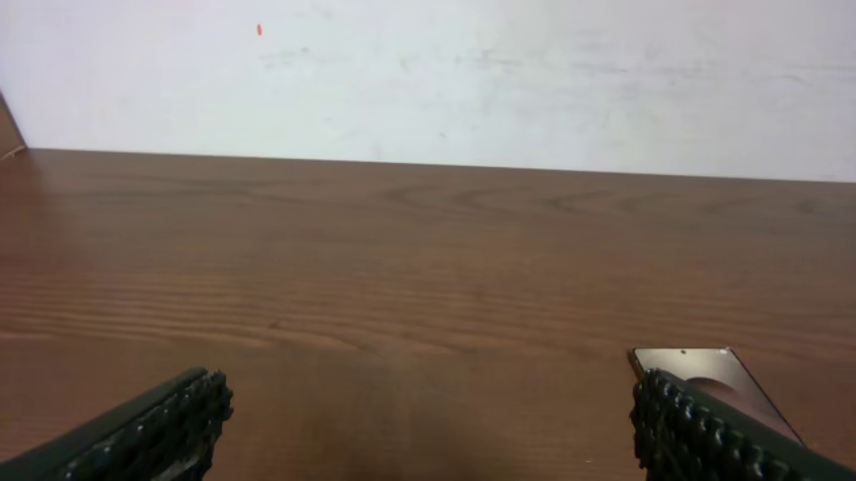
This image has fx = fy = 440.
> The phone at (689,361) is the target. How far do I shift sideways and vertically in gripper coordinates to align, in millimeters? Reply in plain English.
To center the phone at (689,361) on the tool axis, the gripper moves 190 mm to the right and 147 mm down.
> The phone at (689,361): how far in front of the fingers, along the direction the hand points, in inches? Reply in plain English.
Along the tool axis, the phone at (689,361) sits beyond the tool tip by 6.9 in.
